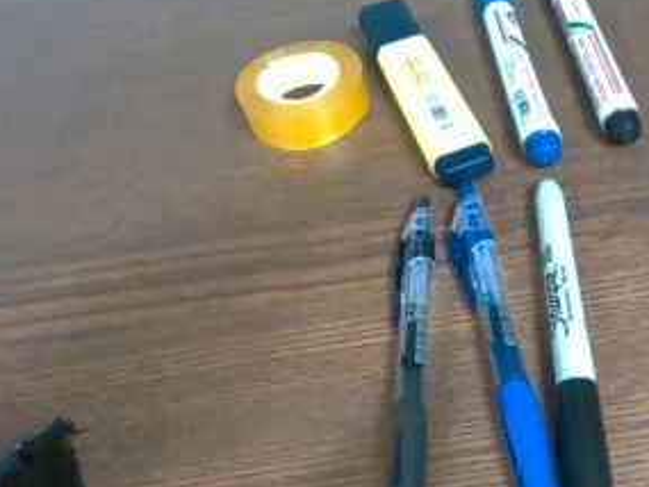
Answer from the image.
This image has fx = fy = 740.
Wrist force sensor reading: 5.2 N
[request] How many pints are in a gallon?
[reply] There are 8 pints in a gallon.
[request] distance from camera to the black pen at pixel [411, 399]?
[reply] ~23.4 centimeters
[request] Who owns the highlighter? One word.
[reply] Unknown
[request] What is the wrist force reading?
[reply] 5.2 N
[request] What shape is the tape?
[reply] A round ring
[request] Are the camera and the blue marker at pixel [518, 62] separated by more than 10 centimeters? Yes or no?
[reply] Yes
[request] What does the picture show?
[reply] Several pens and markers, a highlighter and a roll of tape are laid out on a brown wood-grain surface.
